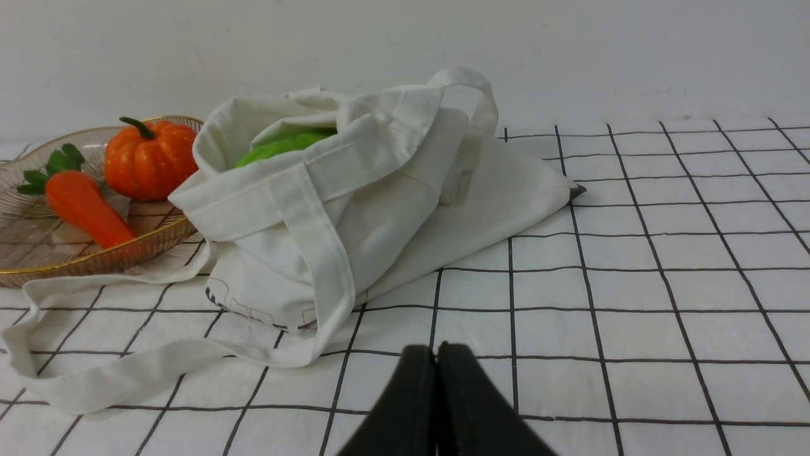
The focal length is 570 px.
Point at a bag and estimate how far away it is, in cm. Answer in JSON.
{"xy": [333, 220], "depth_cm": 33.9}
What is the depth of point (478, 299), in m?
0.369
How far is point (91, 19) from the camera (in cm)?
56.1
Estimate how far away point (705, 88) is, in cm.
53.1
